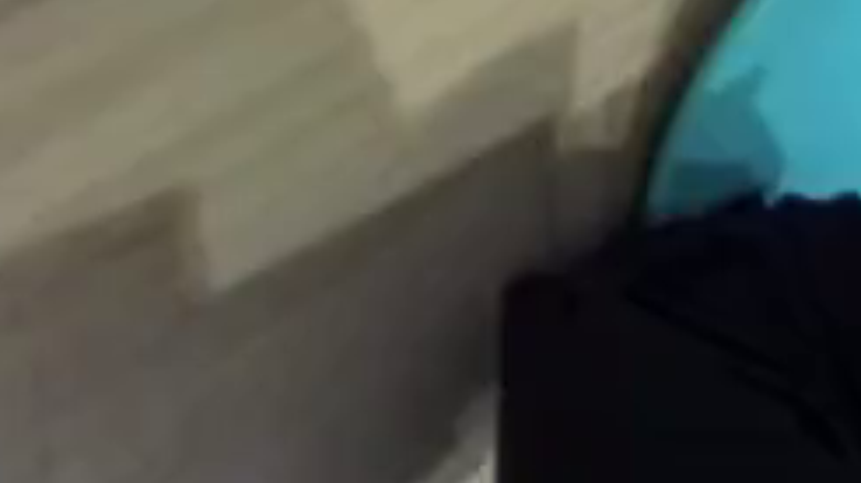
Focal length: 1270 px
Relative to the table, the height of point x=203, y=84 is 0.0 centimeters.
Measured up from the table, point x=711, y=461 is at 4.7 centimeters.
